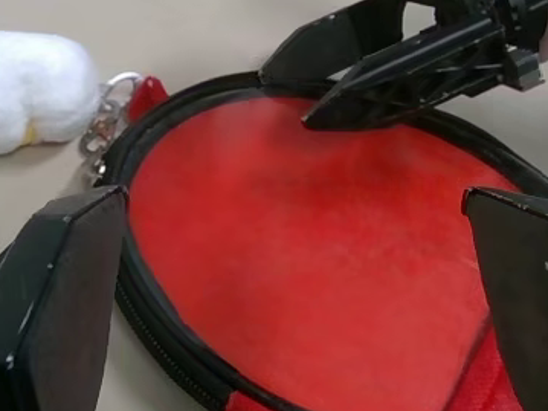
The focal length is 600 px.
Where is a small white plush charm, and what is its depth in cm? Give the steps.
Position in the image: (6, 90)
Edge pixels: (1, 32), (24, 144)
Size in the image = √((24 − 1)² + (144 − 32)²) = 114 px
True size ≈ 4.3 cm
Depth = focal length × true size ÷ size in the image = 600 × 4.3 ÷ 114 = 22.6 cm
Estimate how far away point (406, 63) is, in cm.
21.4
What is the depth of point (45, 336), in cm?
6.4
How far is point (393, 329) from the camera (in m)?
0.20
